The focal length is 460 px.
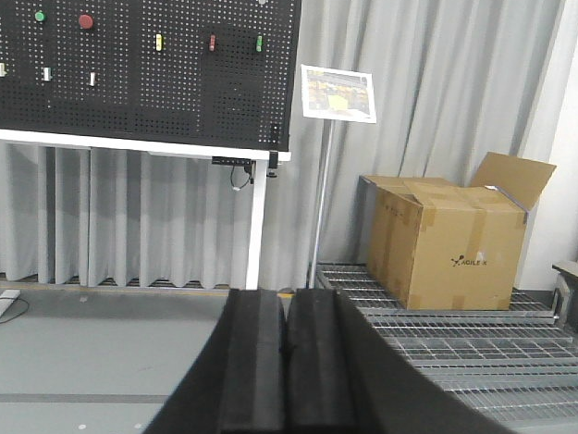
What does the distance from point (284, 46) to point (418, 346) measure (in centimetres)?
119.2

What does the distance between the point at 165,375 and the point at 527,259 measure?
1958 millimetres

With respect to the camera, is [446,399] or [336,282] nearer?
[446,399]

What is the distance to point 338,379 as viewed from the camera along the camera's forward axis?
8.6 centimetres

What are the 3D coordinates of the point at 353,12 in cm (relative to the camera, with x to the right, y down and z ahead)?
(29.8, -94.6, 210.1)

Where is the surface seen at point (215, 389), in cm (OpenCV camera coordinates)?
(-1.3, 3.0, 8.1)

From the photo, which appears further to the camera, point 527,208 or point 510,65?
point 510,65

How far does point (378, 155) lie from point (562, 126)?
3.033 ft

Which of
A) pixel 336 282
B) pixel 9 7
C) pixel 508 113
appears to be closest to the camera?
pixel 9 7

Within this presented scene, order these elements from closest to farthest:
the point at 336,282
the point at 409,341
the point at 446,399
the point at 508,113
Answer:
1. the point at 446,399
2. the point at 409,341
3. the point at 336,282
4. the point at 508,113

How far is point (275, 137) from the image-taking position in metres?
1.497

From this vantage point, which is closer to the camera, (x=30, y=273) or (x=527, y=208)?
(x=527, y=208)

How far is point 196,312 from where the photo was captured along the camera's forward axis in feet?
6.925

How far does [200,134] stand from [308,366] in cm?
142.7

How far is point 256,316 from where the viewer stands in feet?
0.334

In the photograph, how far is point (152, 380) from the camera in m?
1.604

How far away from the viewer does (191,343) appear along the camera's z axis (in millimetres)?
1856

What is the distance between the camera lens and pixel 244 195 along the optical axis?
7.187ft

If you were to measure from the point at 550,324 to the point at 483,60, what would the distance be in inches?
50.54

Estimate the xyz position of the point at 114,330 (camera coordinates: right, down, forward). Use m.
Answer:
(-0.711, 0.463, 1.889)

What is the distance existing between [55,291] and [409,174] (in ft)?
6.035

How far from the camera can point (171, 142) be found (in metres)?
1.450

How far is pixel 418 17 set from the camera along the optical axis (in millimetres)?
2205
